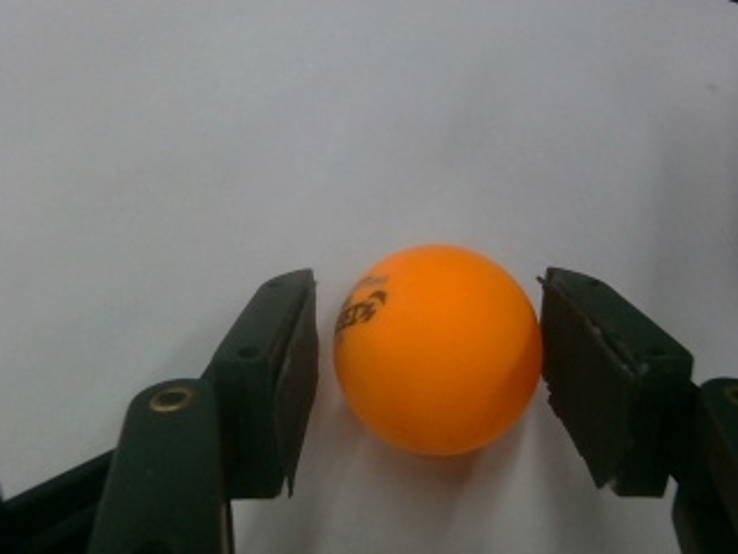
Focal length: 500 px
the orange ball at pixel x=437, y=349–point x=72, y=31 distance	18.4cm
nearest to cam (point x=28, y=63|the orange ball at pixel x=437, y=349)	the orange ball at pixel x=437, y=349
farther from viewpoint point x=3, y=259 vs point x=416, y=400	point x=3, y=259
point x=612, y=421/point x=72, y=31 closer to camera	point x=612, y=421
